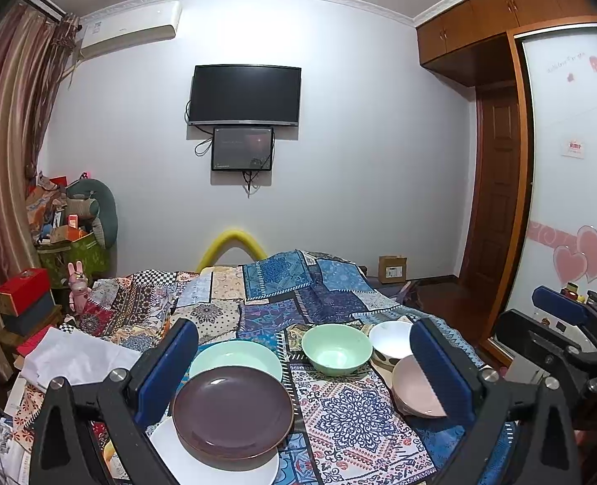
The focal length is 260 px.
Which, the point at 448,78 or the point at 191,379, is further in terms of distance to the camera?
the point at 448,78

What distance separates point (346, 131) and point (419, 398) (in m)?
1.744

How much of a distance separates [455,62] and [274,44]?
1441mm

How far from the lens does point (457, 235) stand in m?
2.198

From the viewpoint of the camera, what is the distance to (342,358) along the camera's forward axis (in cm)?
50.7

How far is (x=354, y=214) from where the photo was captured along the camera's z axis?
190.1 cm

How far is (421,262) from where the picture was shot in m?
2.174

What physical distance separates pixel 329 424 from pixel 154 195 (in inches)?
67.85

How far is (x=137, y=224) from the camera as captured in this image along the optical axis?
1570mm

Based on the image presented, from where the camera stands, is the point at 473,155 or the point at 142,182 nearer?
the point at 142,182

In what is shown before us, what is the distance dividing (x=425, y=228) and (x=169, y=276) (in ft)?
6.627

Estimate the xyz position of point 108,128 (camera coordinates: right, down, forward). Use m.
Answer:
(-1.382, -0.838, 1.339)

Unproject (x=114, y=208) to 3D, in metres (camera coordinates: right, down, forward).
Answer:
(-1.287, -0.243, 1.442)

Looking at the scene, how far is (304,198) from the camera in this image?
1.791 meters

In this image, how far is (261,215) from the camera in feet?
5.777

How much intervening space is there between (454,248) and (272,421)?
2.502 m

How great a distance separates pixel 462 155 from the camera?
198.0cm

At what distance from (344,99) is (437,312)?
71.20 inches

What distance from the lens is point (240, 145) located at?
1.536 m

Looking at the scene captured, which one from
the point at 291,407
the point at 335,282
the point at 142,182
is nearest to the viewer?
the point at 291,407

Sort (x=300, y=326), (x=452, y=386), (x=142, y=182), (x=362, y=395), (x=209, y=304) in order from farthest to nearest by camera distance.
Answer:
1. (x=142, y=182)
2. (x=209, y=304)
3. (x=300, y=326)
4. (x=362, y=395)
5. (x=452, y=386)

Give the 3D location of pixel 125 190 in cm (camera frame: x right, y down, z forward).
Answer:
(-123.0, -37.8, 148.9)

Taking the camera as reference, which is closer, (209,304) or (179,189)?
(209,304)
